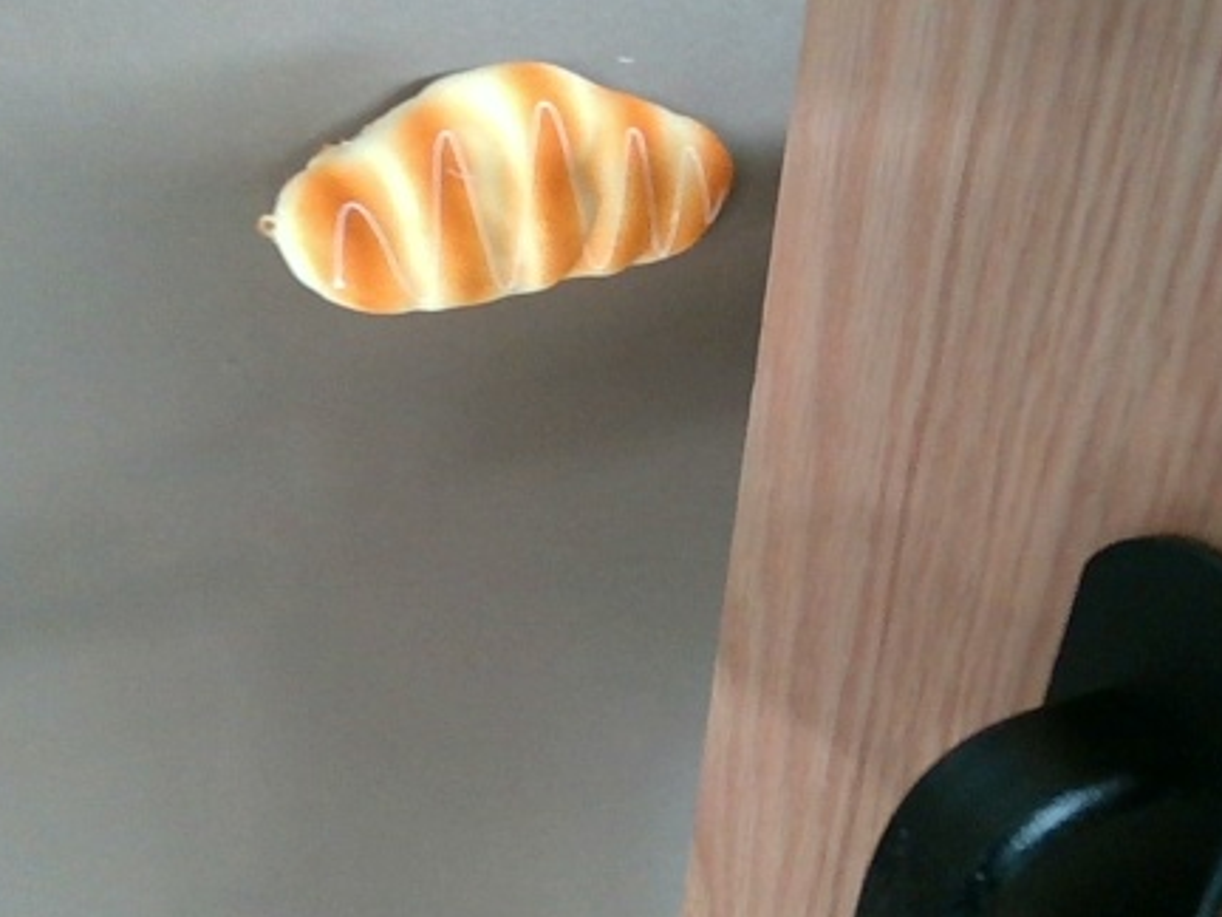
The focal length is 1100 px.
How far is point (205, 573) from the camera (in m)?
0.343
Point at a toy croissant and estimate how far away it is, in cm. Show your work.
Location: (493, 182)
Edges: (266, 234), (713, 133)
Size in pixels = √((713 - 266)² + (234 - 133)²) = 458 px
Actual size ≈ 13.3 cm
Depth = focal length · actual size / size in pixels = 1100 · 13.3 / 458 = 31.9 cm
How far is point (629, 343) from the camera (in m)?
0.371
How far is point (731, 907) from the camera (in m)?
0.232
